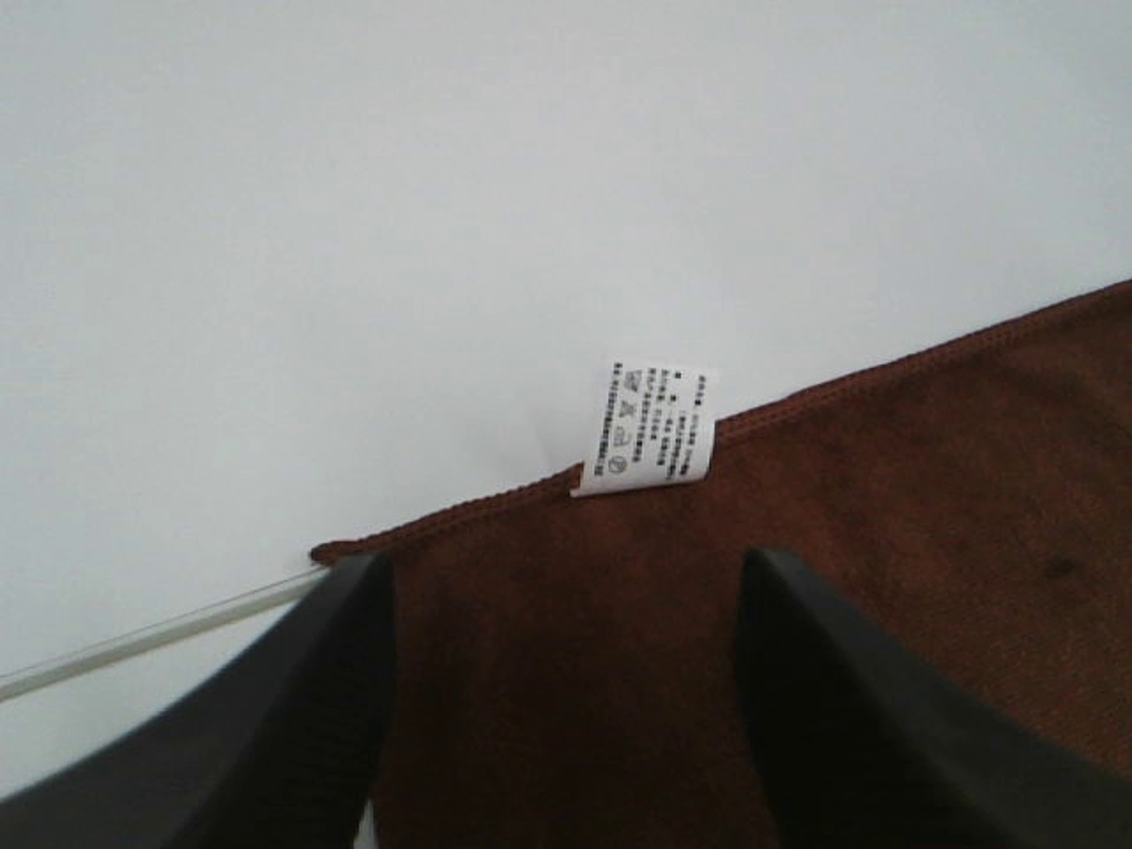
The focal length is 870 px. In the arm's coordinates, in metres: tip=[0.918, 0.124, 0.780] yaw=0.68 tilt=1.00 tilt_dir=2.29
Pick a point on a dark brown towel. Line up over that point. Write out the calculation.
Dark brown towel: pixel (952, 478)
Where the gripper would land: (573, 739)
Offset right in the image ~ 0.089 m
Offset up in the image ~ 0.059 m
Image right, in the arm's axes = (cos(yaw), sin(yaw)) = (cos(0.68), sin(0.68)) = (0.778, 0.629)
Image up, in the arm's axes = (-sin(yaw), cos(yaw)) = (-0.629, 0.778)
Move = offset right * image right + offset up * image up = 0.089 * (0.778, 0.629) + 0.059 * (-0.629, 0.778) = (0.032, 0.102) m
Target = tip + move = (0.918, 0.124) + (0.032, 0.102) = (0.950, 0.226) m
Length of the move = sqrt(0.032**2 + 0.102**2) = 0.107 m
Lined up before moving (within 0.02 m)? 0.107 >= 0.02, so no
